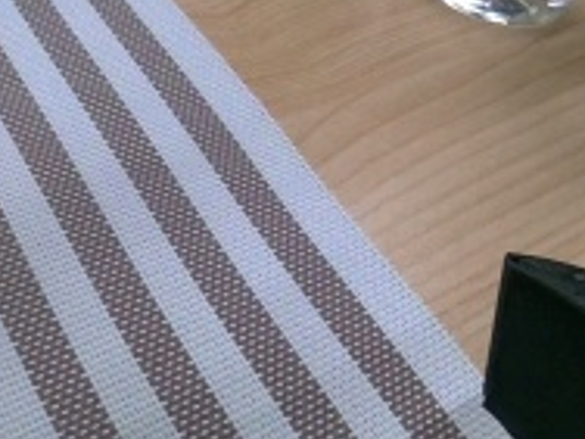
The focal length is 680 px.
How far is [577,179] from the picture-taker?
0.722 ft

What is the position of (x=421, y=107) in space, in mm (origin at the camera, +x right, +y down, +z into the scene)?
(38, -34, 222)

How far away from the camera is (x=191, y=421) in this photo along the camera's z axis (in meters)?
0.141

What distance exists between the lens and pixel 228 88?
204mm

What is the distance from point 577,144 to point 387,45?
0.218 ft

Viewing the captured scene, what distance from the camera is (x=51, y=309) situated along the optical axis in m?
0.147

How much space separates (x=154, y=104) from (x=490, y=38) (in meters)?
0.125

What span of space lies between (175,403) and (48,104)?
0.093m

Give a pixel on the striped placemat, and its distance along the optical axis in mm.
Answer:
[163,284], 159 mm

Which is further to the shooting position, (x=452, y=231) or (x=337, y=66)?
(x=337, y=66)

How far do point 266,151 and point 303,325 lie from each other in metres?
0.055

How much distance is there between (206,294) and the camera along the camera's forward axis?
0.161 meters

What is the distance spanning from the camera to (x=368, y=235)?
185mm

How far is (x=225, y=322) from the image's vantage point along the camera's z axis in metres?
0.158

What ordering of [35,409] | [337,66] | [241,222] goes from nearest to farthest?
[35,409], [241,222], [337,66]

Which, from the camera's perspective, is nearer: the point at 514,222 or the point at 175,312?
the point at 175,312

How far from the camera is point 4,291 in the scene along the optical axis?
146 millimetres

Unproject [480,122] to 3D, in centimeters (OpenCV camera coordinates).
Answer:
(5.6, -2.9, 22.4)
